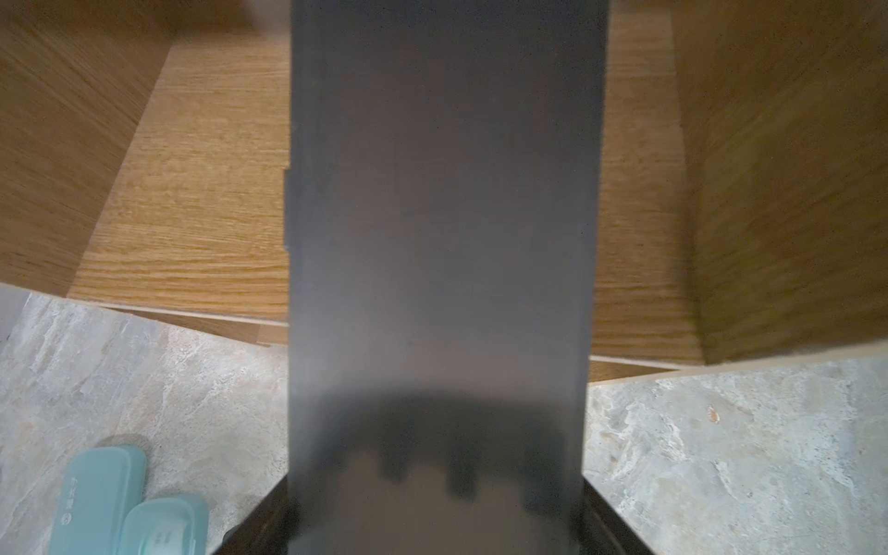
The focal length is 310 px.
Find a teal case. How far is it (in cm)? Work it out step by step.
Pixel: (164, 527)
Opposite edges: (123, 524), (207, 524)
Size in the image = 207 - 123 = 84 px
Actual size ≈ 8.5 cm
Depth = focal length × actual size / size in the image = 310 × 8.5 / 84 = 31.4 cm
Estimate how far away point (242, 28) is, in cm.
20.8
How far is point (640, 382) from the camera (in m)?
0.274
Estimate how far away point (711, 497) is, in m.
0.245
